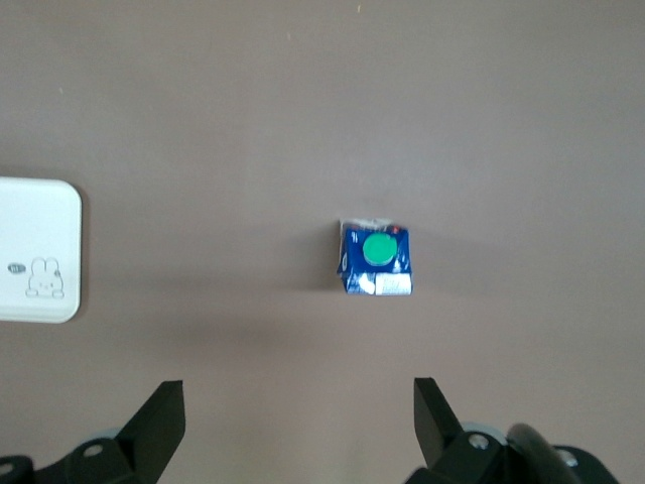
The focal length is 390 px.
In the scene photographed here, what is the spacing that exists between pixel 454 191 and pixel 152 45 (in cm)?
51.6

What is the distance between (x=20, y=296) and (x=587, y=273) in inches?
35.59

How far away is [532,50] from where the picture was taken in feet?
1.96

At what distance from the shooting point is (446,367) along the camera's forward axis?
63.3 centimetres

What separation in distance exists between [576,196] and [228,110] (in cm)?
56.5

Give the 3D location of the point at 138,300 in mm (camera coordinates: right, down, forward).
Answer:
(-297, 92, 619)

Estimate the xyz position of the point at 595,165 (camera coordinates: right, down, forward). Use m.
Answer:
(0.428, -0.123, 0.612)

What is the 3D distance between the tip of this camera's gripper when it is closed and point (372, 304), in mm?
469

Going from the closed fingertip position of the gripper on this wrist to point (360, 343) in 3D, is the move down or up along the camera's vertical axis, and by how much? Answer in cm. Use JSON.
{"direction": "down", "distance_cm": 10.1}

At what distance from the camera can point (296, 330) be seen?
0.62 meters

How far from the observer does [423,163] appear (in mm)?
609

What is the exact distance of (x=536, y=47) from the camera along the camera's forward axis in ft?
1.96

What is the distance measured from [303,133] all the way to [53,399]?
0.59 meters

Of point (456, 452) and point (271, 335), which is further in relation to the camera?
point (271, 335)

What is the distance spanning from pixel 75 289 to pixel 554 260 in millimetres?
765

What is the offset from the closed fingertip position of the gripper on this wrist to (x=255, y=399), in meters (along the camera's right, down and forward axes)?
(-0.102, 0.195, 0.469)

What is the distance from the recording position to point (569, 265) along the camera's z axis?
623mm

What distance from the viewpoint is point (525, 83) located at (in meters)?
0.60

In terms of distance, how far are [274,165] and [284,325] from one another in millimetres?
252

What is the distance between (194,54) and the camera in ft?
1.94

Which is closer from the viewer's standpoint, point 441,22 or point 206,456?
point 441,22

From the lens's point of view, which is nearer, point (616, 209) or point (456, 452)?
point (456, 452)

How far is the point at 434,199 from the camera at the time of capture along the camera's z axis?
613 mm

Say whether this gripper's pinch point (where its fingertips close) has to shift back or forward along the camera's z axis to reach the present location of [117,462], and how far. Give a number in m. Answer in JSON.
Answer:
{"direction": "back", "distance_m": 0.065}

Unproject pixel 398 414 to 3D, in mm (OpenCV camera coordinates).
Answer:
(121, 282, 638)
